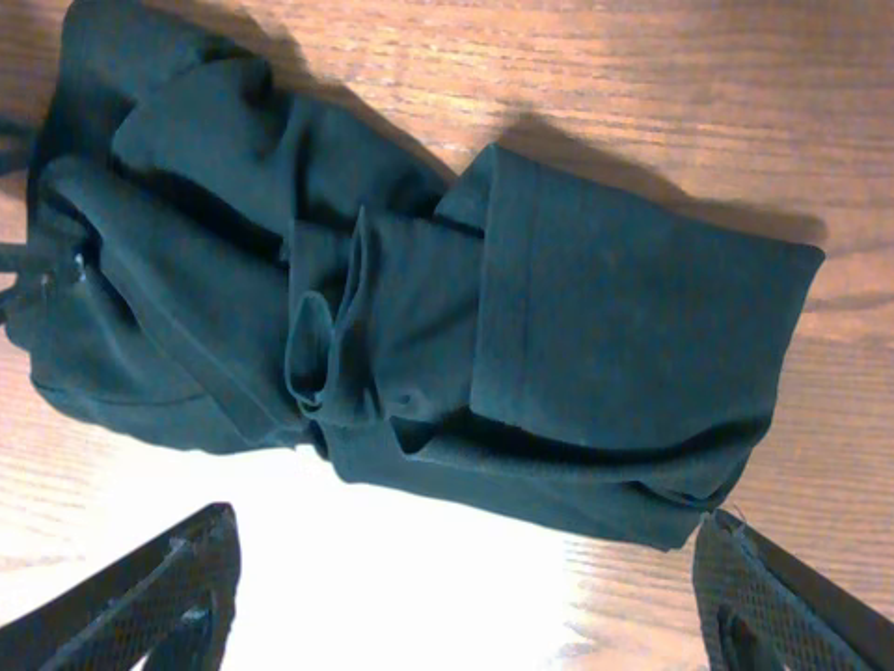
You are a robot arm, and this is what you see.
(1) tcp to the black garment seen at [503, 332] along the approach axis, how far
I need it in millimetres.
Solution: 157
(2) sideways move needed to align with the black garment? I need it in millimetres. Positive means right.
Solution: 14
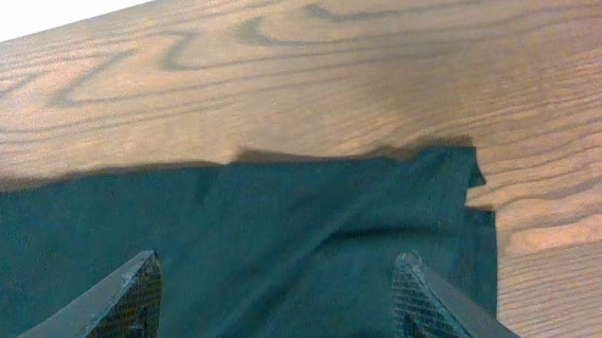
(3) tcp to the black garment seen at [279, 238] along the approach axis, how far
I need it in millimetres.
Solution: 215
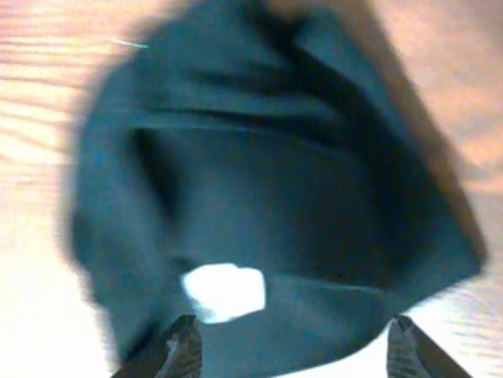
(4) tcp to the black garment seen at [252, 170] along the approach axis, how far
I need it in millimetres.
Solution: 111
